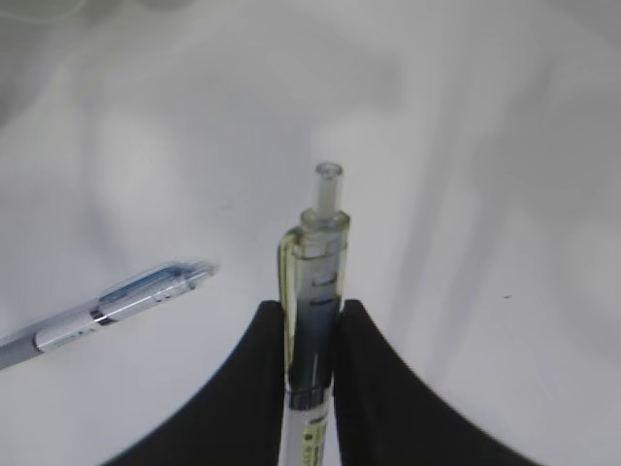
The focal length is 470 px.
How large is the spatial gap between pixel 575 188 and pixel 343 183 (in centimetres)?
11.6

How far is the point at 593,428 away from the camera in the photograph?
251mm

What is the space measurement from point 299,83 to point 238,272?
0.336 ft

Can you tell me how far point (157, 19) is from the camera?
0.242 m

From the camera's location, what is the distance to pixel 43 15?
0.774ft

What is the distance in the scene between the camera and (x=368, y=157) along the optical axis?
0.801 ft

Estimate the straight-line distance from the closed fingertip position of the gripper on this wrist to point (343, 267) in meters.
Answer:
0.128

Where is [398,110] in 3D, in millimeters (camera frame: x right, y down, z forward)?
(43, -53, 242)

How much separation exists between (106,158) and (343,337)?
7.73 inches

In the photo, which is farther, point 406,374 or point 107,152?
point 107,152

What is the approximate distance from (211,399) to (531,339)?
0.716ft

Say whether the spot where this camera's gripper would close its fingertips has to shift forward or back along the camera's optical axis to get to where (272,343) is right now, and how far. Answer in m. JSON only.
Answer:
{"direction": "back", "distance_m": 0.026}

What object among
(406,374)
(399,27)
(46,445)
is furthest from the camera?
(46,445)

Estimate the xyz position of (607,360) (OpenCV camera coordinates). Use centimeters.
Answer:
(15.2, 7.6, 24.8)

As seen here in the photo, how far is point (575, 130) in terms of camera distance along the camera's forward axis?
239 mm

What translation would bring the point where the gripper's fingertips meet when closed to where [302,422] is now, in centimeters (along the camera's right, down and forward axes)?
(-0.2, 2.8, 0.2)

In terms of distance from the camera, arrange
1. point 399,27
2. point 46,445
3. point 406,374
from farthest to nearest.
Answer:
point 46,445
point 399,27
point 406,374

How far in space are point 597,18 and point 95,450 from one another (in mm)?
342

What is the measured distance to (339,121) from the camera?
0.243 metres

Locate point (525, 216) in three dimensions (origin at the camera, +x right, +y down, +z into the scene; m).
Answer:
(0.108, 0.002, 0.244)

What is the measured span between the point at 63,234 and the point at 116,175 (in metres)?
0.043

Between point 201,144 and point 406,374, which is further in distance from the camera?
point 201,144

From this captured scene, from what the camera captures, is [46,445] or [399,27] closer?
[399,27]

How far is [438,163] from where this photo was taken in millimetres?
243

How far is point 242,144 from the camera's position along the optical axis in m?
0.246

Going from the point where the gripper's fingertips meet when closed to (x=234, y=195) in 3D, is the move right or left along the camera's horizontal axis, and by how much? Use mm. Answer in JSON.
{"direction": "left", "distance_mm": 40}

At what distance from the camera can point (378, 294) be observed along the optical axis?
0.819 feet
